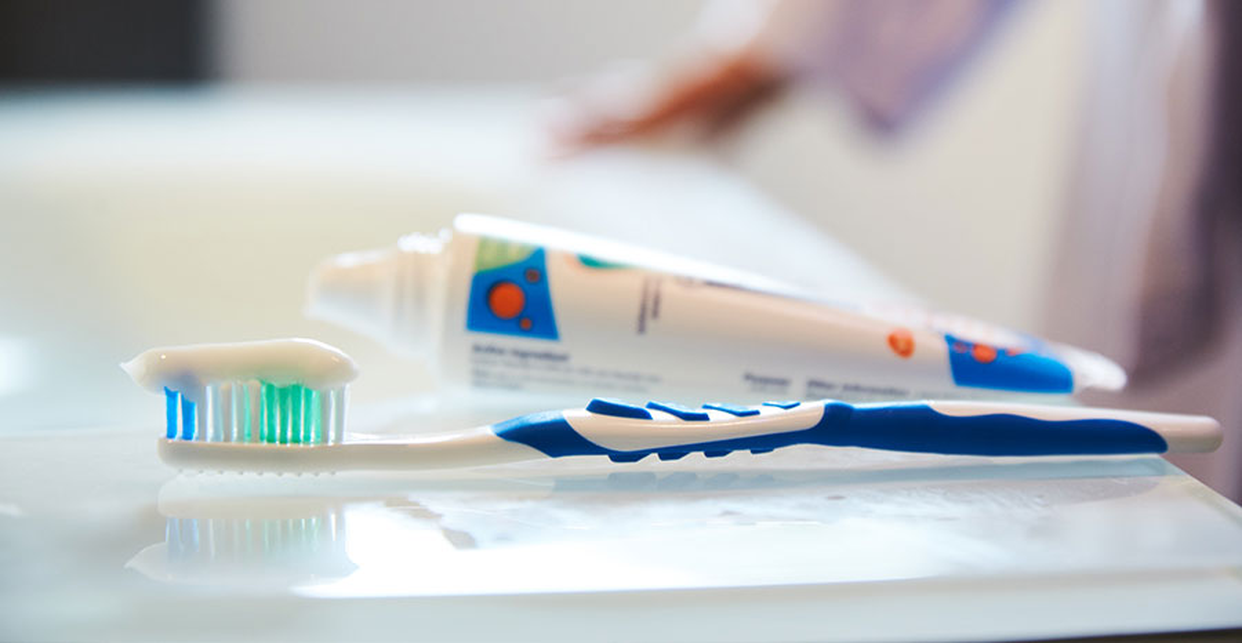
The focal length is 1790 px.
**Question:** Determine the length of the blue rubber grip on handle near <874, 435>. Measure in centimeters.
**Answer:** 12 cm or so.

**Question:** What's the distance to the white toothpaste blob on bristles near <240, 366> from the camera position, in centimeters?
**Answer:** 30 cm from the camera.

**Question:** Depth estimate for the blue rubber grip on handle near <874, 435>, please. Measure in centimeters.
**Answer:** Estimated at 31 cm.

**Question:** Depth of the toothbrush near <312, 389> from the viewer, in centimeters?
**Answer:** 30 cm or so.

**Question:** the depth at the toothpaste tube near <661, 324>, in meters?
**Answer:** Somewhere near 0.35 m.

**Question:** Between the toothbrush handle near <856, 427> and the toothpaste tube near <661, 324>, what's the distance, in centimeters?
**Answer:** Estimated: 5 cm.

